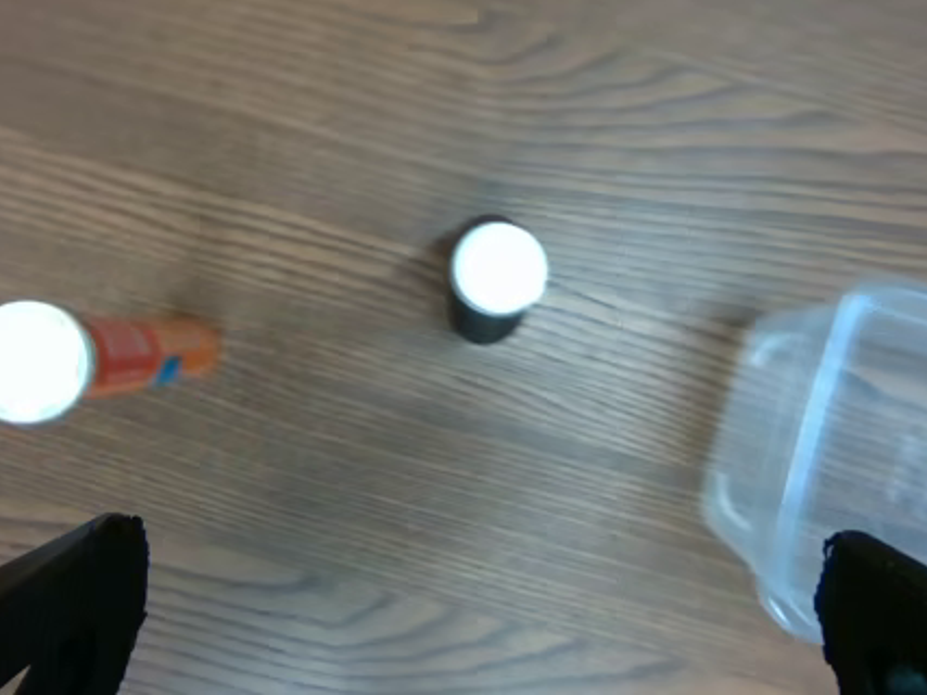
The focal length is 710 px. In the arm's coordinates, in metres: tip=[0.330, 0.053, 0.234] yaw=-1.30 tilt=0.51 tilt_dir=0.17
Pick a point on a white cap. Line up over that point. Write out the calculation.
White cap: pixel (27, 355)
Going straight down, the gripper lands at: (449, 401)
Offset right in the image ≈ -0.121 m
Offset up in the image ≈ 0.024 m
Image right, in the arm's axes = (cos(yaw), sin(yaw)) = (cos(-1.30), sin(-1.30)) = (0.267, -0.964)
Image up, in the arm's axes = (-sin(yaw), cos(yaw)) = (0.964, 0.267)
Move = offset right × image right + offset up × image up = -0.121 × (0.267, -0.964) + 0.024 × (0.964, 0.267) = (-0.009, 0.123) m
Target = tip + move = (0.330, 0.053) + (-0.009, 0.123) = (0.321, 0.176) m
Length of the move = √((-0.009)² + 0.123²) = 0.123 m
Already lined up (within 0.02 m)? 0.123 ≥ 0.02, so no
